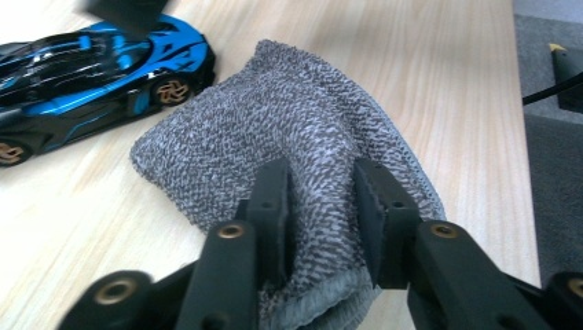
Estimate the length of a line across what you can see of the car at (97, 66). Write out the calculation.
True size ≈ 6.3 cm
Opposite edges: (88, 26), (111, 127)
Size in pixels = √((111 - 88)² + (127 - 26)²) = 104 px
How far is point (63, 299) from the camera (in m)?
0.129
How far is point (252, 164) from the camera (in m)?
0.113
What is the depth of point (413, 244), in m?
0.072
